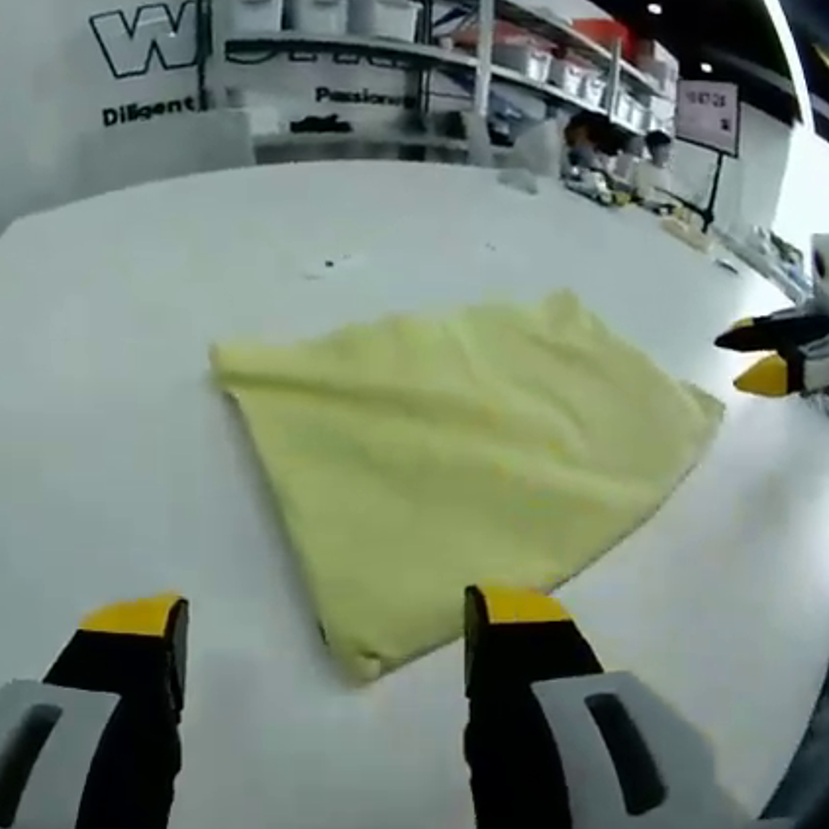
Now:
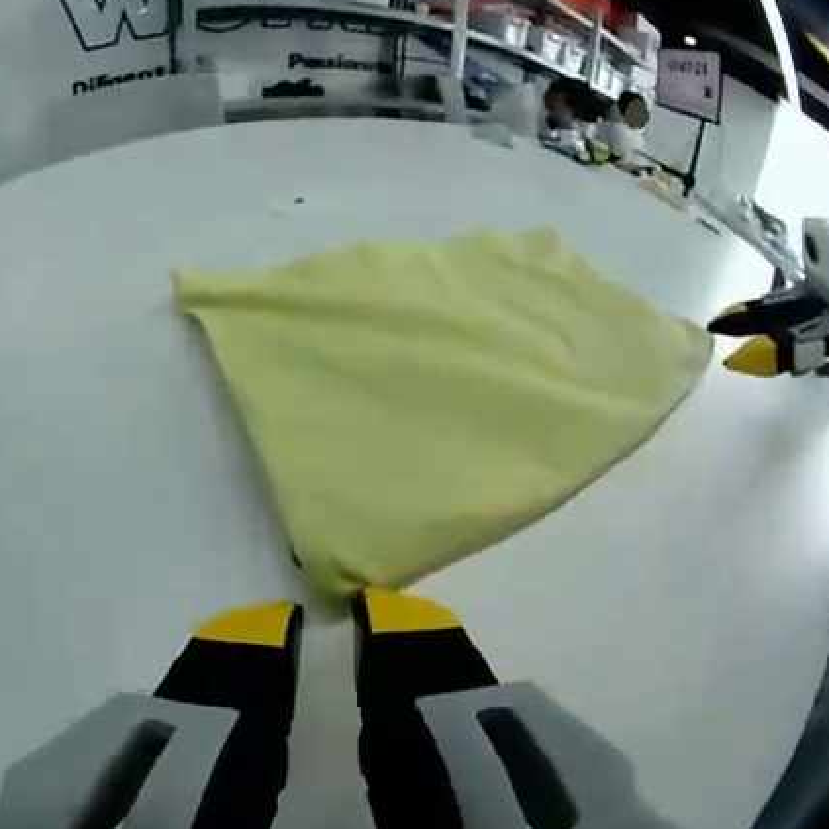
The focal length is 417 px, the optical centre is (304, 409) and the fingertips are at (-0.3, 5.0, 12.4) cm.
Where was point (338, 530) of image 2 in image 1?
[362, 613]
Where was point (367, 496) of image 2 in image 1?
[390, 586]
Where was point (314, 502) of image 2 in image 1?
[341, 588]
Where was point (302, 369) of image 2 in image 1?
[337, 461]
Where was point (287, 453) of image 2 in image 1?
[321, 545]
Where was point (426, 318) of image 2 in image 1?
[455, 404]
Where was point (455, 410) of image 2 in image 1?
[476, 504]
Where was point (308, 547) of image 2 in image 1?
[335, 627]
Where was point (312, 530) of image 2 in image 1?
[339, 613]
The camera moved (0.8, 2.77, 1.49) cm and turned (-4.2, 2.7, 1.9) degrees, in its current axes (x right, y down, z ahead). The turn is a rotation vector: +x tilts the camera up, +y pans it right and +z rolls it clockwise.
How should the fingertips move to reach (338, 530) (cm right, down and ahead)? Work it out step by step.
Same point in image 1: (362, 613)
Lens distortion: too large to triangulate
Depth by eye: about 13.9 cm
Right of the camera = (x - centre x) * depth / focal length = (338 - 304) * 13.9 / 417 = 1.1 cm
Down from the camera = (y - centre y) * depth / focal length = (530 - 409) * 13.9 / 417 = 4.0 cm
From the fingertips = (right, down, depth) - fingertips = (1.1, 4.0, 13.9) - (-0.3, 5.0, 12.4) = (1.4, -1.0, 1.5) cm
Would closing now pinch that exact spot? maybe
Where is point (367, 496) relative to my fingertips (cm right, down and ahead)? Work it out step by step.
Same point in image 1: (390, 586)
Lens distortion: too large to triangulate
Depth by eye: about 14.8 cm
Right of the camera = (x - centre x) * depth / focal length = (367 - 304) * 14.8 / 417 = 2.2 cm
Down from the camera = (y - centre y) * depth / focal length = (496 - 409) * 14.8 / 417 = 3.1 cm
From the fingertips = (right, down, depth) - fingertips = (2.2, 3.1, 14.8) - (-0.3, 5.0, 12.4) = (2.5, -1.9, 2.4) cm
Would closing now pinch that exact spot? no
